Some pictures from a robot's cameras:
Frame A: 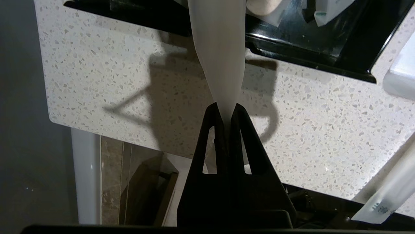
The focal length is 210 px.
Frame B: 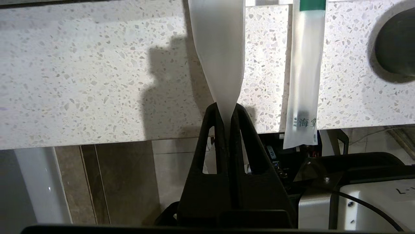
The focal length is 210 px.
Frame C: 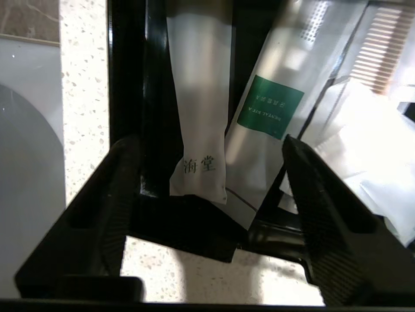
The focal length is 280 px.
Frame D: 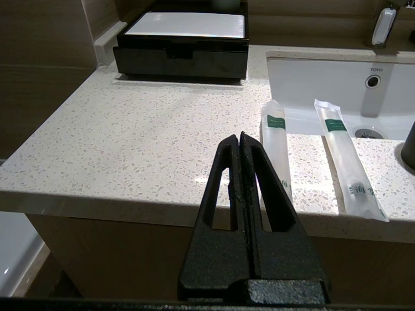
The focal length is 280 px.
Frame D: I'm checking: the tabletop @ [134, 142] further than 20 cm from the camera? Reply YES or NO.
YES
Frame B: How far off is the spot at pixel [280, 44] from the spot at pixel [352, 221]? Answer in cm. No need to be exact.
33 cm
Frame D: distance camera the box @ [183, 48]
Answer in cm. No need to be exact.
46 cm
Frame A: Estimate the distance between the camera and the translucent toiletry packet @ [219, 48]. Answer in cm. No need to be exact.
11 cm
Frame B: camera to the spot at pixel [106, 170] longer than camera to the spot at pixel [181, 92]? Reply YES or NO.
YES
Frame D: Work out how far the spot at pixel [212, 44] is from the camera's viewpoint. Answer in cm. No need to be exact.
45 cm
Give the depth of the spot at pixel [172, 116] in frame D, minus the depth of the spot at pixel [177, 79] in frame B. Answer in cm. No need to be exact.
18 cm
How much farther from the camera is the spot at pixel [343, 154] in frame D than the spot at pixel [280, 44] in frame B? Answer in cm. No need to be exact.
10 cm
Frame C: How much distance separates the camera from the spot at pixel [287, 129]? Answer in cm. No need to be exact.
16 cm
